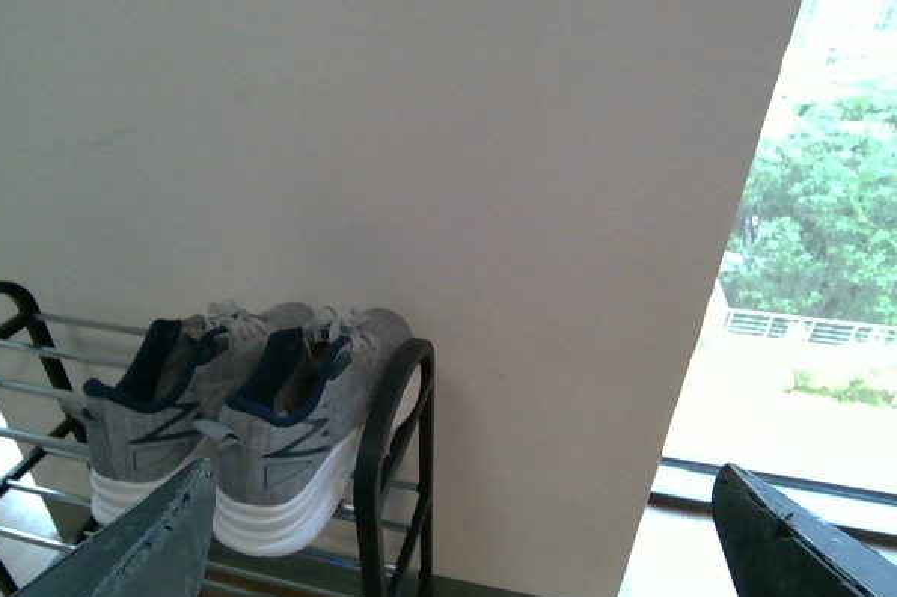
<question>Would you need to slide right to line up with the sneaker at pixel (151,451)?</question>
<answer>No</answer>
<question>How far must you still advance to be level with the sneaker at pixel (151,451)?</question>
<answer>25.1 cm</answer>
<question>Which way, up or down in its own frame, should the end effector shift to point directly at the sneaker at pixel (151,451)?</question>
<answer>Down</answer>
